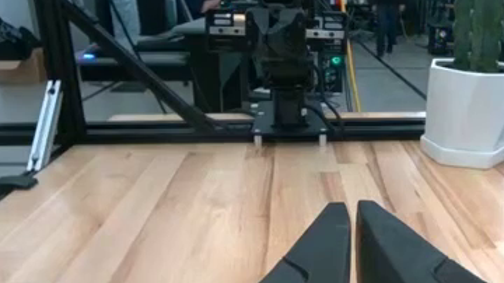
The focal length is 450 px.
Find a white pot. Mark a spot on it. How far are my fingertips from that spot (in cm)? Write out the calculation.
Where the fingertips would meet: pixel (354, 219), depth ~ 10.9 cm
White pot: pixel (471, 104), depth ~ 62.4 cm
Forward = object depth - fingertip depth = 62.4 - 10.9 = 51.5 cm
Right of the fingertips ~ 21.1 cm
Down from the fingertips ~ -7.1 cm
Straight-line distance = sqrt(forward**2 + right**2 + down**2) = sqrt(51.5**2 + 21.1**2 + (-7.1)**2) = 56.1 cm
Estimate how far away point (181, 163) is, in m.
0.681
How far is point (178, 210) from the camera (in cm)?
53.3
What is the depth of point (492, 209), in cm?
53.7
